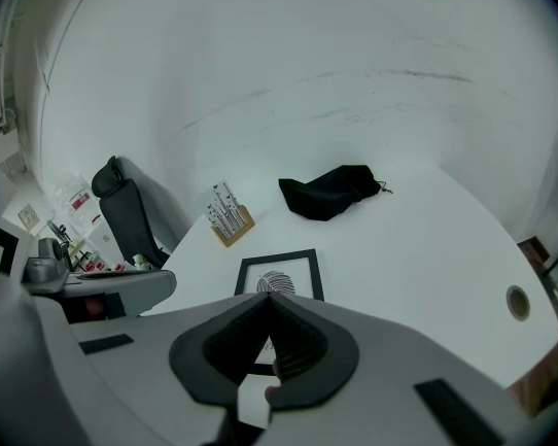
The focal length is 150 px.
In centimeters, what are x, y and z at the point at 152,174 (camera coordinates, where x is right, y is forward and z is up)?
(-64.3, 63.2, 24.5)

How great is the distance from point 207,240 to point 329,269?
34.8 centimetres

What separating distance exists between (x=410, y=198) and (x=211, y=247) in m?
0.552

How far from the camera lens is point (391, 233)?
0.947 ft

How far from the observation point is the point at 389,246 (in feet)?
0.881

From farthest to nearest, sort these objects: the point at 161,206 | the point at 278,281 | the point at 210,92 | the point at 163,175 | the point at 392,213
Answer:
the point at 161,206, the point at 163,175, the point at 210,92, the point at 392,213, the point at 278,281

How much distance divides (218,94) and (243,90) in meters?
0.086

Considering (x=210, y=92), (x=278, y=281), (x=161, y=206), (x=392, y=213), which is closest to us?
(x=278, y=281)

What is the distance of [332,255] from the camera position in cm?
29.3

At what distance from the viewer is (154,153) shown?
1.812ft

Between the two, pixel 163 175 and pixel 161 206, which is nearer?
pixel 163 175

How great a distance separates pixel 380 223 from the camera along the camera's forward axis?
0.317 m

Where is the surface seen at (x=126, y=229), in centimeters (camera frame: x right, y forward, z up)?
(-92.8, 70.2, -4.9)

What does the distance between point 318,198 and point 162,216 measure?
0.948m

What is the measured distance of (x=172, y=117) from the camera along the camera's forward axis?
0.442 metres

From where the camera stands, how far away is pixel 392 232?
0.952ft

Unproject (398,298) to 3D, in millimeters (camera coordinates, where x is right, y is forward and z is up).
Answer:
(186, 198, -117)

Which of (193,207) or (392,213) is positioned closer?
(392,213)

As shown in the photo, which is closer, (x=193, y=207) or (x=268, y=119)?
(x=268, y=119)

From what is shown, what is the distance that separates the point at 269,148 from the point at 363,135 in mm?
305

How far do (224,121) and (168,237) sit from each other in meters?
0.925

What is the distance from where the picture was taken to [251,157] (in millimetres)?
514

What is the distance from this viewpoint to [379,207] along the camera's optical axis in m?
0.353
